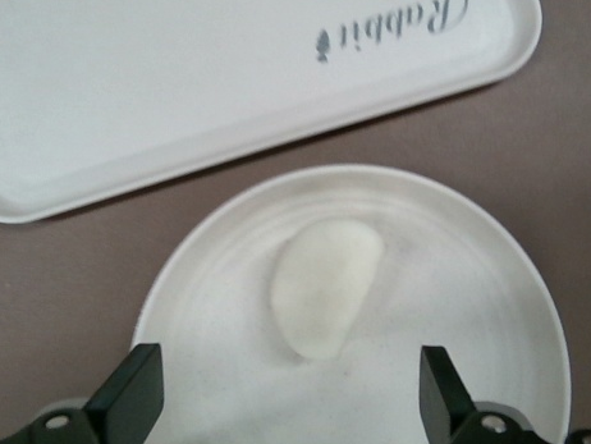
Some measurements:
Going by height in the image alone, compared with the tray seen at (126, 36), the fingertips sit lower.
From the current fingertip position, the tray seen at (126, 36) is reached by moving 9.0 centimetres left, 13.4 centimetres up and 10.0 centimetres forward.
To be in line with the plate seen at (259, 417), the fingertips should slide 1.9 centimetres left.
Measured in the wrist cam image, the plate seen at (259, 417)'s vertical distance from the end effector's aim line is 4.9 centimetres down.
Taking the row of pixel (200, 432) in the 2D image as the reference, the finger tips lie above it.
